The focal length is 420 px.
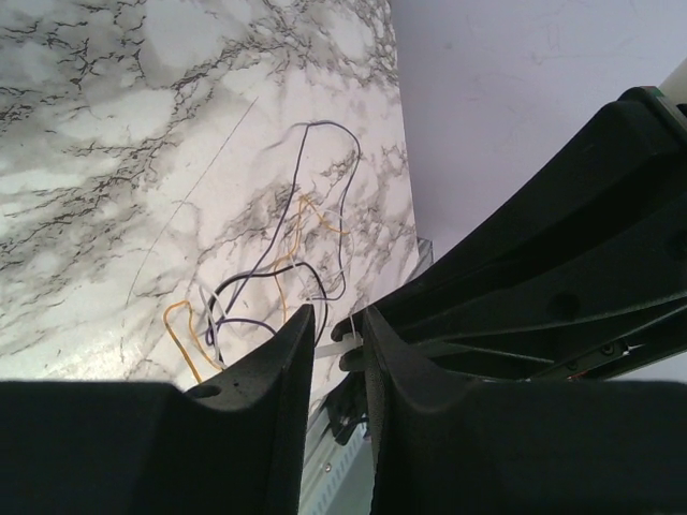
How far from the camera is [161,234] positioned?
0.254 metres

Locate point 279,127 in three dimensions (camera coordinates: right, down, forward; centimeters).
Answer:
(-5.4, -11.1, 35.4)

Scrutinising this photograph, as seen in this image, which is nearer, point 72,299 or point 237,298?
point 72,299

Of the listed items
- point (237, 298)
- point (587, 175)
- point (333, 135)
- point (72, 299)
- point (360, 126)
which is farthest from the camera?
point (360, 126)

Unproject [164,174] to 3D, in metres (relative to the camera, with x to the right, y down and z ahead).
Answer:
(-0.108, -0.051, 0.254)

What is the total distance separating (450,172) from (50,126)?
1.988 feet

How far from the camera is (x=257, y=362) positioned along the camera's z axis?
0.092m

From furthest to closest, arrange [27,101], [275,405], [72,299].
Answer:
[72,299], [27,101], [275,405]

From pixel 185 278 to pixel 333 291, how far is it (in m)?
0.200

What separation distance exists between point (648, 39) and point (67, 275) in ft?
2.226

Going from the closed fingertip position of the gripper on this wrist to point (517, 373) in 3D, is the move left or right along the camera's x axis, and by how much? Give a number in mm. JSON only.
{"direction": "right", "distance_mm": 78}

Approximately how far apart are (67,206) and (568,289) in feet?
0.722

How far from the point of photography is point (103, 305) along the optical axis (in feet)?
0.730

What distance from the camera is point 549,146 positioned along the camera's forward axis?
2.058 ft

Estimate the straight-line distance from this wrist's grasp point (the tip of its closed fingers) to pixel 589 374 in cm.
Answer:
10.5

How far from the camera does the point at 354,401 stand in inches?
18.50

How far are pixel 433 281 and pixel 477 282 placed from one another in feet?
0.050

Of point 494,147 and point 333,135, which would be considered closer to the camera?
point 333,135

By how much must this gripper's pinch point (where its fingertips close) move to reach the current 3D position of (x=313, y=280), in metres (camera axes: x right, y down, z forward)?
(-0.022, 0.003, 0.262)

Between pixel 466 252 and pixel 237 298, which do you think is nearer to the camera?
pixel 466 252

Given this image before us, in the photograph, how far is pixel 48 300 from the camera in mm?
198

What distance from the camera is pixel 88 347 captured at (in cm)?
21.6

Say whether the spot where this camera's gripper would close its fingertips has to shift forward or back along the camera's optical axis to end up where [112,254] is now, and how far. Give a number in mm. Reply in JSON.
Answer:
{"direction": "forward", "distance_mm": 76}

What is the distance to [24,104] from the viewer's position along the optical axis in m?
0.186

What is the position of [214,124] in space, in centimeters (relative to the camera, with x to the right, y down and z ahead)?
(-8.9, -9.2, 28.8)

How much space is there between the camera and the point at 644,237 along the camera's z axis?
108 mm

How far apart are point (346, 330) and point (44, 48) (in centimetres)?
19.0
